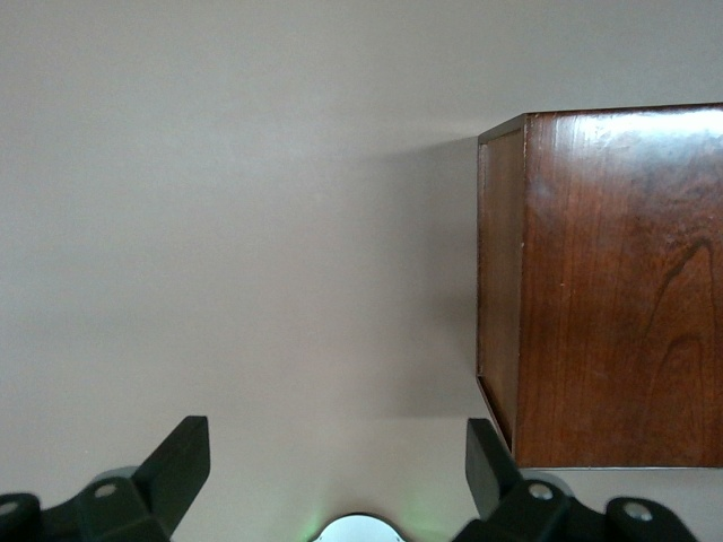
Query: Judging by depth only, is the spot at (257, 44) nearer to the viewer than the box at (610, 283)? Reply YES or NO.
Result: NO
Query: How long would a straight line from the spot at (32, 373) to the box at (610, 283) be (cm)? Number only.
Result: 82.3
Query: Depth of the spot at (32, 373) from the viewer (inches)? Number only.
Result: 27.2
